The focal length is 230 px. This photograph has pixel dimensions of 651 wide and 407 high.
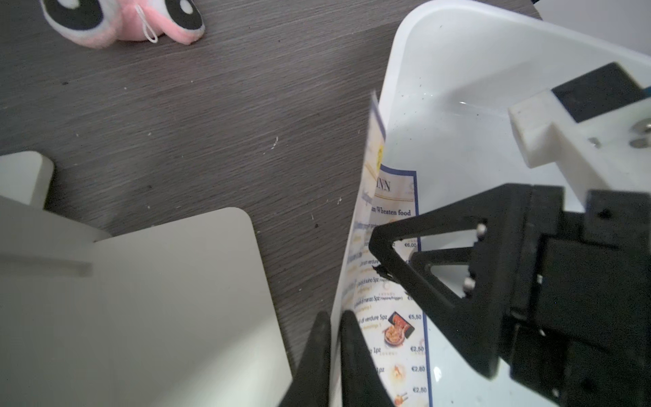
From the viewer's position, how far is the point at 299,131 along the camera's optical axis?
198mm

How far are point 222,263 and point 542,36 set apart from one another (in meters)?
0.274

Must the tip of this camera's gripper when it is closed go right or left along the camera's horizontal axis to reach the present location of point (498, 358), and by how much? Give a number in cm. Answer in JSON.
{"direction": "right", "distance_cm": 5.5}

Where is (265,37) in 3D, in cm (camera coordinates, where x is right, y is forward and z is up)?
(-6.3, 21.6, 14.0)

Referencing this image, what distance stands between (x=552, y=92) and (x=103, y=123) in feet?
1.006

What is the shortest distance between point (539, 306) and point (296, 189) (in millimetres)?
153

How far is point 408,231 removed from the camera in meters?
0.125

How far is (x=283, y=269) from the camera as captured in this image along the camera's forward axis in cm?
17.1

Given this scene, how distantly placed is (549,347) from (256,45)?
0.265 meters

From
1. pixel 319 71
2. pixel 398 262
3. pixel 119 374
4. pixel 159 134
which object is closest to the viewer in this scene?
pixel 398 262

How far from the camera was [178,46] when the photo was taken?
20.5cm

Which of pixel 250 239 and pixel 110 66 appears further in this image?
pixel 110 66

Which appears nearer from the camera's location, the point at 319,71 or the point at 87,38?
the point at 87,38

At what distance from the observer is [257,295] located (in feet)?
0.540

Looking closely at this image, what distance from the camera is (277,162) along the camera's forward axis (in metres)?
0.190

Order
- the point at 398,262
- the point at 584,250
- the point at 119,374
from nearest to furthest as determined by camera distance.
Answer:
the point at 584,250 → the point at 398,262 → the point at 119,374

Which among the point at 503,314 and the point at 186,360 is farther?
the point at 186,360

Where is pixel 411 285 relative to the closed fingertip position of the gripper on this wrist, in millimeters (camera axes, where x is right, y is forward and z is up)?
(38, 13, 11)

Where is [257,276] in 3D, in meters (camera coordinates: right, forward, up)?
(-0.055, 0.168, -0.056)

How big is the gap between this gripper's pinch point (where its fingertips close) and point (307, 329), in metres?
0.081

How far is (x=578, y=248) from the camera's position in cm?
7.0

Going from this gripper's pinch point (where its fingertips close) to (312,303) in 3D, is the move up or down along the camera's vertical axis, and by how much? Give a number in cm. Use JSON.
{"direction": "down", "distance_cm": 2.4}

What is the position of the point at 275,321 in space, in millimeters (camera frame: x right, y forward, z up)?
(-40, 162, -84)

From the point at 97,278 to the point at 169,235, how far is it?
0.164ft

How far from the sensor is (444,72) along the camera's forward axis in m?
0.193

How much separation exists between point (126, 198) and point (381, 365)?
0.220 meters

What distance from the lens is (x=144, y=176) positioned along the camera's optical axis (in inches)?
6.93
